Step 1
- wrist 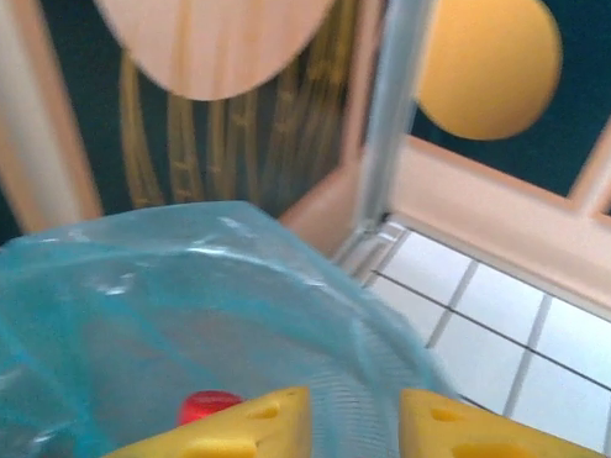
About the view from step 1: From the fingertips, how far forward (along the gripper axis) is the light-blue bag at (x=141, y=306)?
Looks like 4.9 inches.
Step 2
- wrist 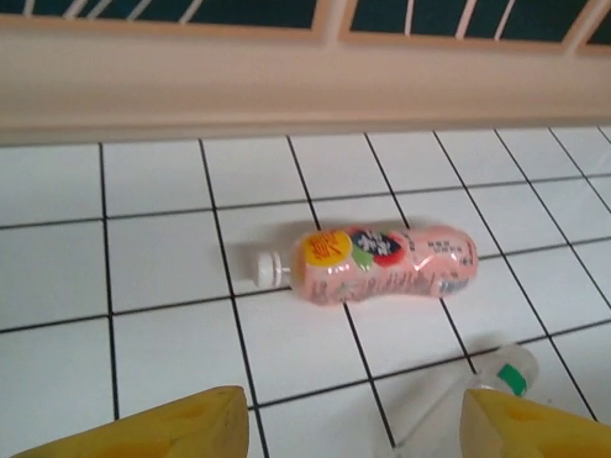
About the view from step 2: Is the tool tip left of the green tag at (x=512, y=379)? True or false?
True.
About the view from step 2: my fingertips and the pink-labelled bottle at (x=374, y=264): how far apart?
About 12.8 inches.
